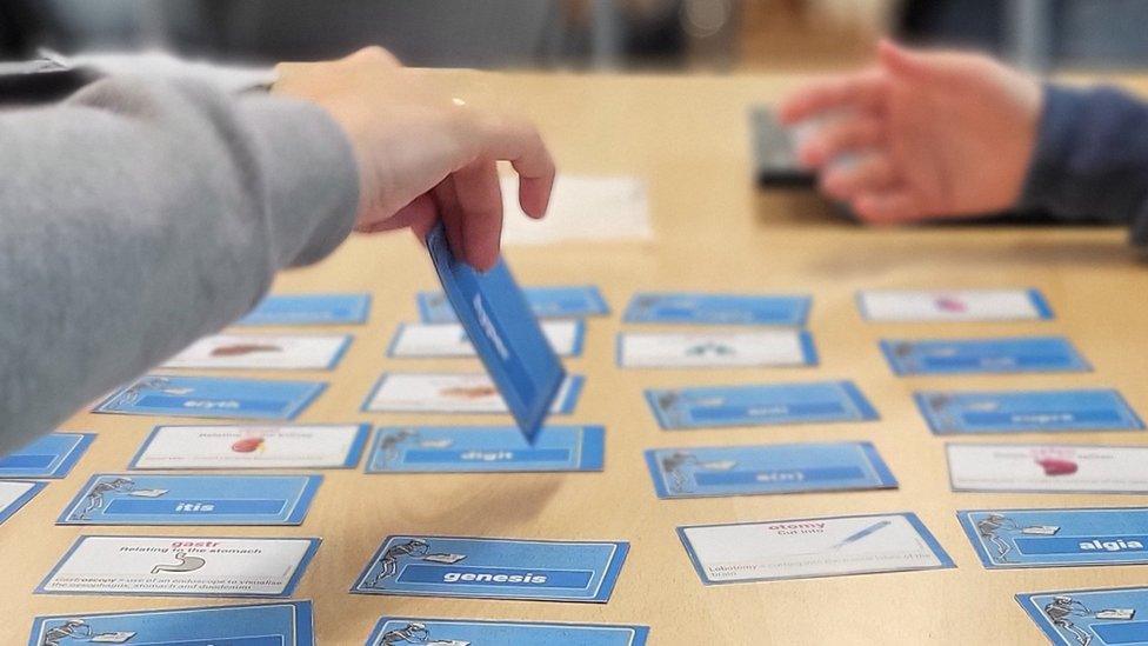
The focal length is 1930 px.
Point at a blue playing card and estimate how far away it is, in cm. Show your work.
Pixel: (494, 568)
Edges: (365, 568), (619, 568)
Size in the image = 619 − 365 = 254 px
Actual size ≈ 8.4 cm
Depth = focal length × actual size ÷ size in the image = 1930 × 8.4 ÷ 254 = 63.8 cm
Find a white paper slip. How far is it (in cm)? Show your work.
Pixel: (180, 566)
Edges: (48, 573), (309, 559)
Size in the image = √((309 − 48)² + (573 − 559)²) = 261 px
Actual size ≈ 8.7 cm
Depth = focal length × actual size ÷ size in the image = 1930 × 8.7 ÷ 261 = 64.3 cm
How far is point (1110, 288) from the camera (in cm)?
89.0
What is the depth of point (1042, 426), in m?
0.74
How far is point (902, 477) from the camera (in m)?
0.70
